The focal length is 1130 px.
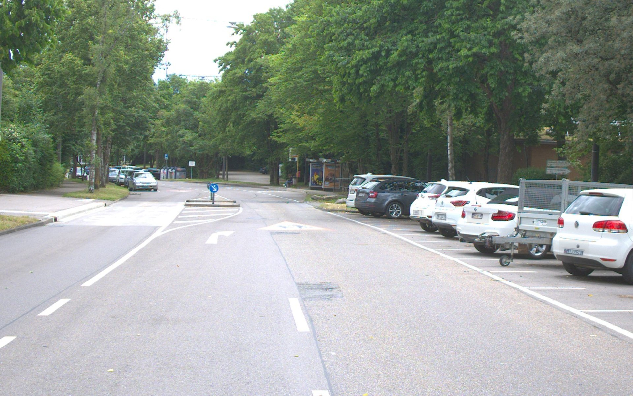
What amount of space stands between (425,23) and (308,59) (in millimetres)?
24411

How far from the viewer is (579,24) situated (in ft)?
87.2

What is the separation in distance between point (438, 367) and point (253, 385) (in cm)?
171

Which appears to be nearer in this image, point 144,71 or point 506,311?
point 506,311

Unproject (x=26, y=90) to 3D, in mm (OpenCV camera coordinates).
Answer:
(-16062, -5727, 63019)

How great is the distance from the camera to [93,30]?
2337 inches

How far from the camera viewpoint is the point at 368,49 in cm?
3834

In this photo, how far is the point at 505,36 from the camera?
3601cm

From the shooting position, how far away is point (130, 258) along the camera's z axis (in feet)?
64.6

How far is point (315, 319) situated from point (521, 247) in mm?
8669

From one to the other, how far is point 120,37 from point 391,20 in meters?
20.6

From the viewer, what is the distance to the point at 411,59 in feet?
122

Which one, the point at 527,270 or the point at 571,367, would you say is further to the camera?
the point at 527,270

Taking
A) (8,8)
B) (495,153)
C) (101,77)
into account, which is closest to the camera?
(8,8)

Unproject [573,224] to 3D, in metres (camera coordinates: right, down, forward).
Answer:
(4.16, 0.49, 18.11)

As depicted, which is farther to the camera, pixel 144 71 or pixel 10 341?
pixel 144 71

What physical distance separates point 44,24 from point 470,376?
21063mm

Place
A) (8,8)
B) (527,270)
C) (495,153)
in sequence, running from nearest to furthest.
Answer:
1. (527,270)
2. (8,8)
3. (495,153)

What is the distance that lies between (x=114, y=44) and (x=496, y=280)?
136 ft

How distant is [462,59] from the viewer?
36.3 m

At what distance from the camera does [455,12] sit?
122 feet

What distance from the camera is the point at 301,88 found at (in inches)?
2553

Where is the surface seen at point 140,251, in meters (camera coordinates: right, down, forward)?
(-3.29, 1.08, 21.36)
